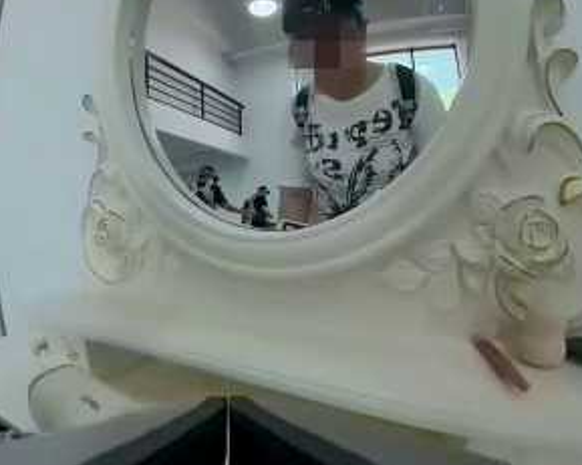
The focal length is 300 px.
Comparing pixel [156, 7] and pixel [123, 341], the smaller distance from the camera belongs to pixel [123, 341].
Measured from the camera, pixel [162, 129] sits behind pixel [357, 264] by 113 millimeters.
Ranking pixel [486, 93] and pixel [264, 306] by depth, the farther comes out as pixel [264, 306].
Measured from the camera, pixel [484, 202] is 253 millimeters away.
